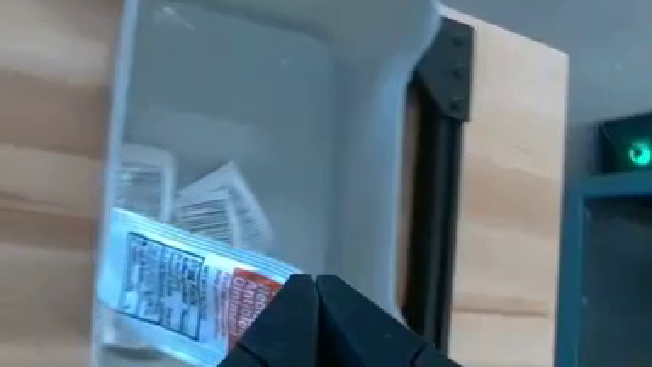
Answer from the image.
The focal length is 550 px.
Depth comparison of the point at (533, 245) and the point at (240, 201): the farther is the point at (533, 245).
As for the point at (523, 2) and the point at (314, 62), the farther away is the point at (523, 2).
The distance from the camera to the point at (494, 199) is 14.8 in.
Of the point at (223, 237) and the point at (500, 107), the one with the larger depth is the point at (500, 107).
